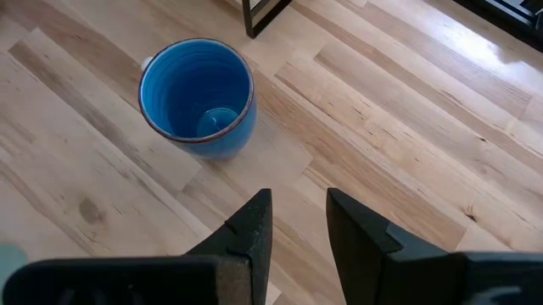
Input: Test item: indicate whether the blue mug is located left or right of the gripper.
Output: left
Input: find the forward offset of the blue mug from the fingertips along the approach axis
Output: 181 millimeters
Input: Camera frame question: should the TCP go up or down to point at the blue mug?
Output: up
